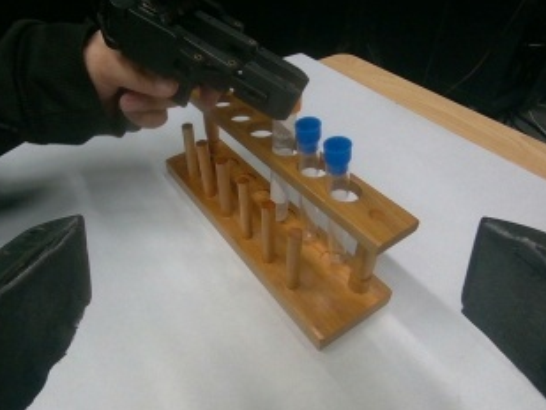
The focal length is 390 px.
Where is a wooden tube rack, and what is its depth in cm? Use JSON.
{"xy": [329, 292], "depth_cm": 27.5}
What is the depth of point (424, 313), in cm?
27.4
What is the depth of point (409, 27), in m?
1.417
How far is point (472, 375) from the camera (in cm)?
24.2
